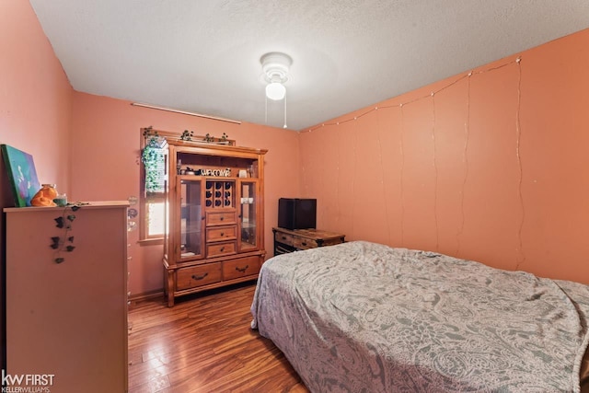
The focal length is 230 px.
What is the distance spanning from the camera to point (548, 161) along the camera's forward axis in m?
1.64

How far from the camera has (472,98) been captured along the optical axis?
78.5 inches

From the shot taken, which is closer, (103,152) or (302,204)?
(103,152)

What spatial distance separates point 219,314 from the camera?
237 cm

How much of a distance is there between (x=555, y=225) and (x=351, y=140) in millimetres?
2049

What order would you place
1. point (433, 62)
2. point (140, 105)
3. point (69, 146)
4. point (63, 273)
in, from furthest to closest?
point (140, 105) > point (69, 146) > point (433, 62) > point (63, 273)

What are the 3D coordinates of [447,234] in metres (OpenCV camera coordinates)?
(1.45, 0.36, 2.17)

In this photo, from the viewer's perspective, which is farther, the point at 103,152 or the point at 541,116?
the point at 103,152

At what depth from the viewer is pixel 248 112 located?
307 cm

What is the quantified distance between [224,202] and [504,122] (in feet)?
9.32

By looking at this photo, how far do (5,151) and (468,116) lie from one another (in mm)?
3030

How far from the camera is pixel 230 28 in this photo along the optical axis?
149 centimetres

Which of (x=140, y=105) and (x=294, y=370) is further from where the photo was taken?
(x=140, y=105)

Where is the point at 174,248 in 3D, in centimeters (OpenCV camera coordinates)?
(-134, 58, 256)

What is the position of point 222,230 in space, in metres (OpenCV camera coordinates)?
(-0.89, 0.42, 2.84)

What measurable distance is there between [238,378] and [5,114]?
6.37 ft

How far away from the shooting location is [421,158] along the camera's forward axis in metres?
2.34

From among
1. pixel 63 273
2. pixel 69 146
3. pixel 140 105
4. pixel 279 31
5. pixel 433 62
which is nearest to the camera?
pixel 63 273

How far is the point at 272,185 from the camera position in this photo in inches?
147

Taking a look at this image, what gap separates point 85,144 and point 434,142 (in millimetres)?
3637

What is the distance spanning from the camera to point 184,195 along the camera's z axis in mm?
2660

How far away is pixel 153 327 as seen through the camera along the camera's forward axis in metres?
2.16

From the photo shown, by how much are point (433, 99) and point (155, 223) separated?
3.41 m
